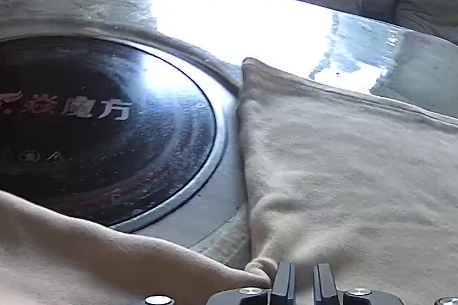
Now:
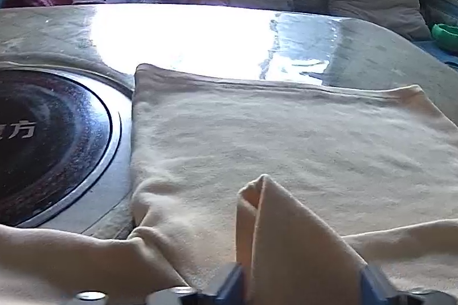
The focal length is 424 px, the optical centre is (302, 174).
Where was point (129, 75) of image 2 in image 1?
[231, 66]
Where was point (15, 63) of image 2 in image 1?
[103, 32]
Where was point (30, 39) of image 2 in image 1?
[117, 8]
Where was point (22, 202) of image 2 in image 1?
[119, 198]
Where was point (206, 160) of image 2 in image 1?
[324, 179]
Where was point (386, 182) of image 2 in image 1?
out of view
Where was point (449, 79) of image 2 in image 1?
out of view
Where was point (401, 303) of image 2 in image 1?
on the gripper
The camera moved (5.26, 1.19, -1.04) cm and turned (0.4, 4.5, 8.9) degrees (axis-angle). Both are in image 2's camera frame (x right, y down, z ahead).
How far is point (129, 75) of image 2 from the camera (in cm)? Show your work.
In image 1: (231, 66)
Lens distortion: too large to triangulate
Estimated depth ≈ 33.8 cm
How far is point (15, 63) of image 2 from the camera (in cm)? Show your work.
In image 1: (103, 32)
Lens distortion: too large to triangulate
Estimated depth ≈ 31.6 cm
